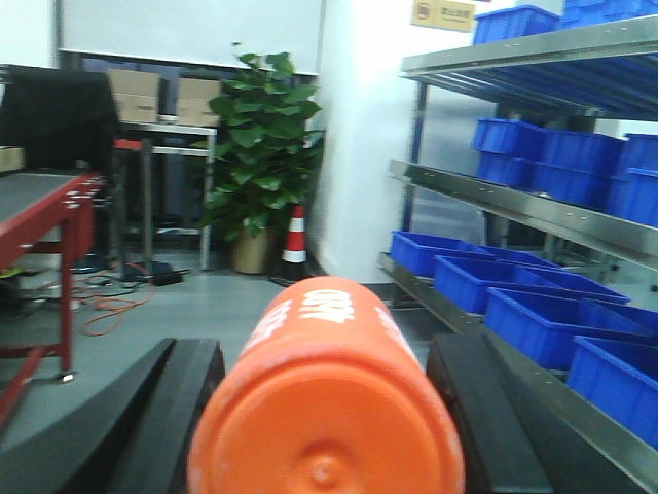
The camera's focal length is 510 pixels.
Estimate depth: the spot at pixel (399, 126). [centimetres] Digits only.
272.0

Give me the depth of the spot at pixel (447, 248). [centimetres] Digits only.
270.4

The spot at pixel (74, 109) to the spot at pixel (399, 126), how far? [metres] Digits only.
1.566

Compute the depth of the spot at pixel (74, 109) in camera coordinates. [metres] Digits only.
2.113

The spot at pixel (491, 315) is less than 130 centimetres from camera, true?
no

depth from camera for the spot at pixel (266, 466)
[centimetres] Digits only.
8.0

